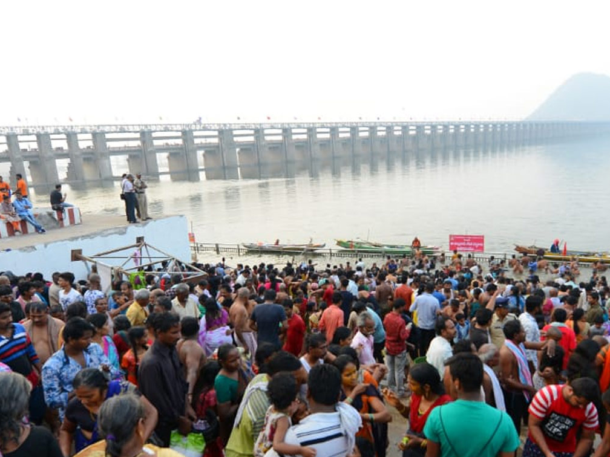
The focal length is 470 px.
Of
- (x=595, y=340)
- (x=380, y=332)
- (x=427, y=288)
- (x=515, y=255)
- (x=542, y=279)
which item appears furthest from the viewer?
(x=515, y=255)

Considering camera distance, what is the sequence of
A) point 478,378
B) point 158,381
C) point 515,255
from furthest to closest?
point 515,255
point 158,381
point 478,378

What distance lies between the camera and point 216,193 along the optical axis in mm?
54159

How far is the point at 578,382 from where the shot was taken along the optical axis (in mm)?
2733

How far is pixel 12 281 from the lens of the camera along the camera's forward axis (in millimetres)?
7604

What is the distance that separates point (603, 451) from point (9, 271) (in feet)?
31.5

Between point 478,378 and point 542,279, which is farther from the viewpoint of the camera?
point 542,279

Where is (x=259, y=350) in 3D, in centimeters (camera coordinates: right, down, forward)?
(-34, 92, 349)

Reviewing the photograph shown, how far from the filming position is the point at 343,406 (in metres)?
2.39

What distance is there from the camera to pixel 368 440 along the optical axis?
2901mm

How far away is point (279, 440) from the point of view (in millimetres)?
2280

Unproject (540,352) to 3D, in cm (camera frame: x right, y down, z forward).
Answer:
(217, 115, 427)

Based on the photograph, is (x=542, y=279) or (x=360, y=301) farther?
(x=542, y=279)

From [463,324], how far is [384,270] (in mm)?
7325

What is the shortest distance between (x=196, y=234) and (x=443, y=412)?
3192cm

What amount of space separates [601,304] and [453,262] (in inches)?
331

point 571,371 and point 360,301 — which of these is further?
point 360,301

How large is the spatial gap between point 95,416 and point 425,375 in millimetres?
1951

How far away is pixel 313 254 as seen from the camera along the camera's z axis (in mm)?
22609

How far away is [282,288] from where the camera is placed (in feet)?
26.3

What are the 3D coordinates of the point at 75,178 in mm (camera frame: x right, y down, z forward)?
(-32762, -7071, 67077)

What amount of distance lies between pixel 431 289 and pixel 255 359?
12.3ft

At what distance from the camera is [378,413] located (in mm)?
2827
